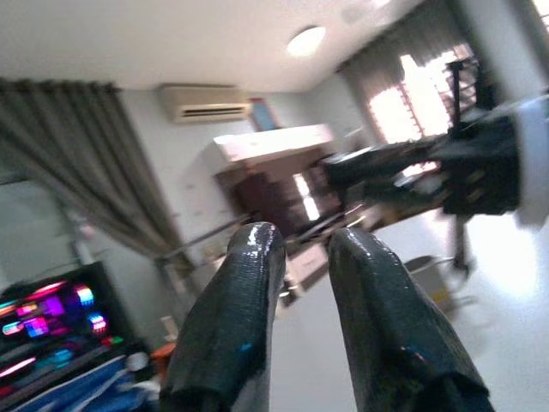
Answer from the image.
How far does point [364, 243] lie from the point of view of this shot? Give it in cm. The camera is 8 cm from point [364, 243].
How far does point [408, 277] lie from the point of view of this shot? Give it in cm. The camera is 7 cm from point [408, 277].
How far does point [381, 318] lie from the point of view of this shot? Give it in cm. The camera is 6 cm from point [381, 318].
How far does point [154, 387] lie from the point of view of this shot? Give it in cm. The camera is 78 cm from point [154, 387].
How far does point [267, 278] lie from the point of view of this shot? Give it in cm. The camera is 7 cm from point [267, 278].
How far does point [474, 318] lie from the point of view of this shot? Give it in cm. The camera is 48 cm from point [474, 318].
